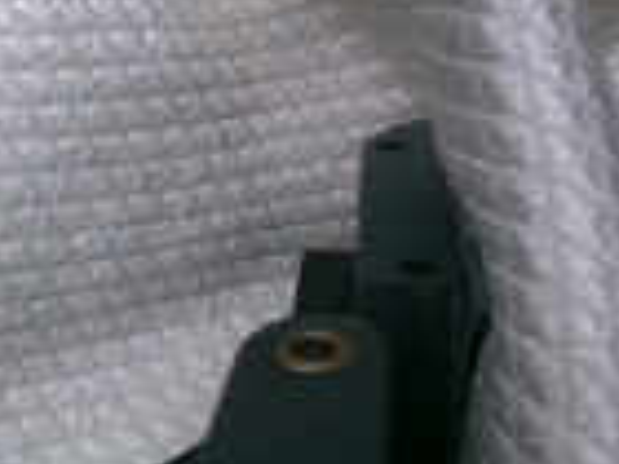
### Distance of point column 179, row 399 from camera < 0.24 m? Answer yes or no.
yes

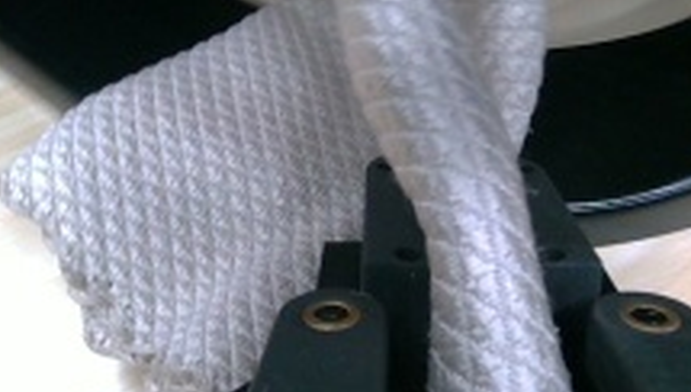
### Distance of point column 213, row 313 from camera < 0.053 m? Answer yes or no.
no

